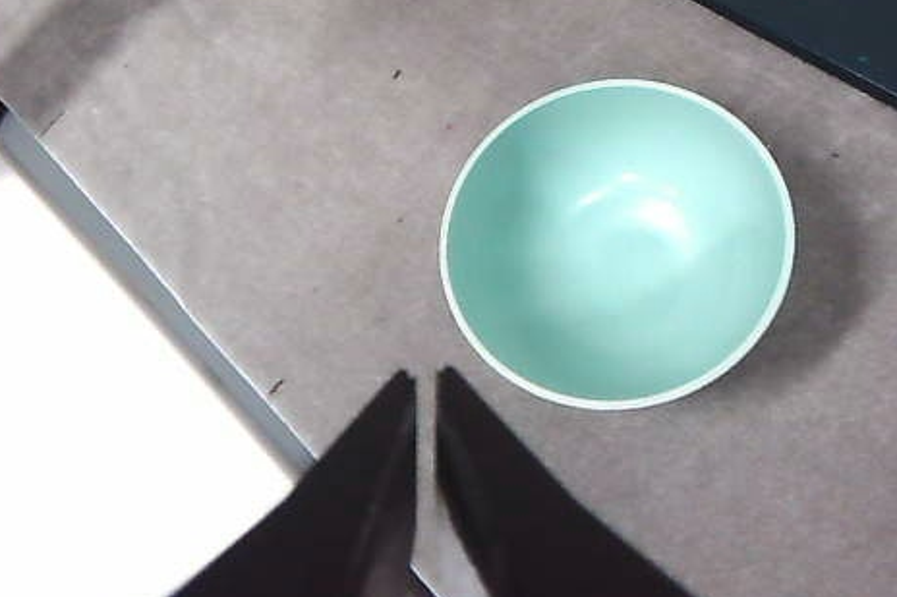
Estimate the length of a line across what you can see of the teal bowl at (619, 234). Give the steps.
Real size ≈ 11.5 cm
Edges: (441, 244), (793, 244)
Size in the image = 793 − 441 = 352 px
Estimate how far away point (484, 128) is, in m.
0.40
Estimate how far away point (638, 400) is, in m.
0.27
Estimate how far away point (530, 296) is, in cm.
34.2
